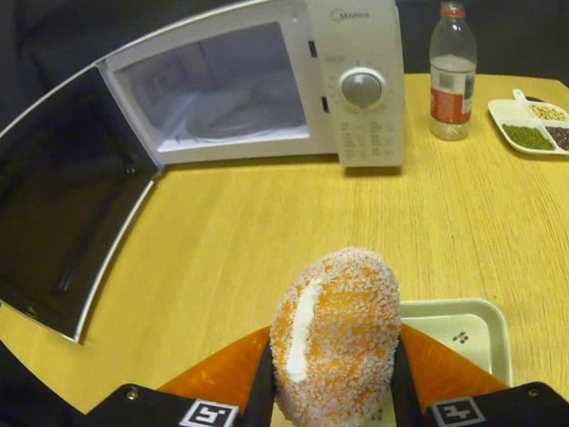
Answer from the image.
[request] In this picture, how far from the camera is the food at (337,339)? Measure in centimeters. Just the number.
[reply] 10.8
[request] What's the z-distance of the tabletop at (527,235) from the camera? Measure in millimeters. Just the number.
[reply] 245
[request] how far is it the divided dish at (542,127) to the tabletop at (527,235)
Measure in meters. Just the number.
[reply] 0.238
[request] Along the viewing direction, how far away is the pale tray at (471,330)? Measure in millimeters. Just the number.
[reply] 214
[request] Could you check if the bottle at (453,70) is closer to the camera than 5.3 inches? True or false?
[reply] false
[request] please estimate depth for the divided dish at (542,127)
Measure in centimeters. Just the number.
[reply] 32.2
